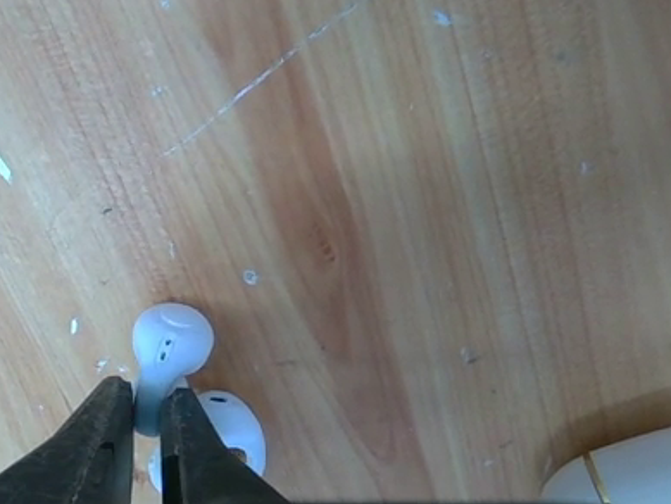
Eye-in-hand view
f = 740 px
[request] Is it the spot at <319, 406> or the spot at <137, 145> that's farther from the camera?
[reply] spot at <319, 406>
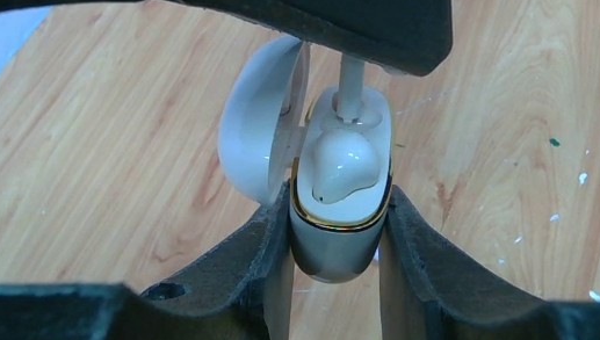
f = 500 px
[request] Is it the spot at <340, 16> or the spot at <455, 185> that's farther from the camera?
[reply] spot at <455, 185>
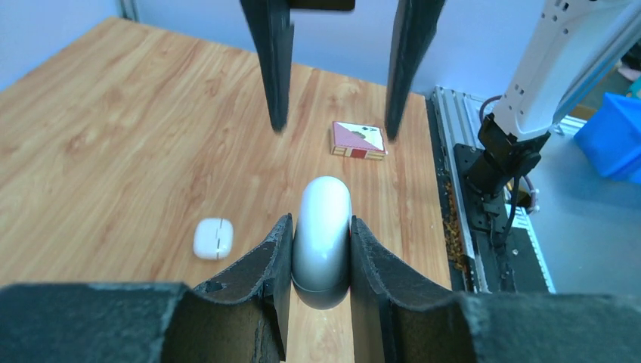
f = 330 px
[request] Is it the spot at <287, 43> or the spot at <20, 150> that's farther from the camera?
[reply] spot at <20, 150>
